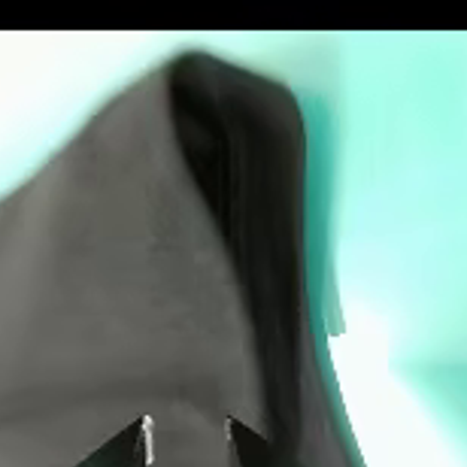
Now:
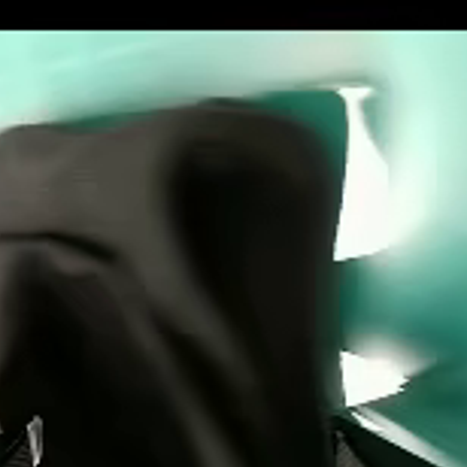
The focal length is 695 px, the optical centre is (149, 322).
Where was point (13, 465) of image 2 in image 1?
on the gripper
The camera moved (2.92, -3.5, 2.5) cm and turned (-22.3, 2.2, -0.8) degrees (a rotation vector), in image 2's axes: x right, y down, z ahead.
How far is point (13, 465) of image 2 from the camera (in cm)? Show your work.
Same point in image 1: it moves with the camera, so can't triangulate
Estimated depth ≈ 14.8 cm
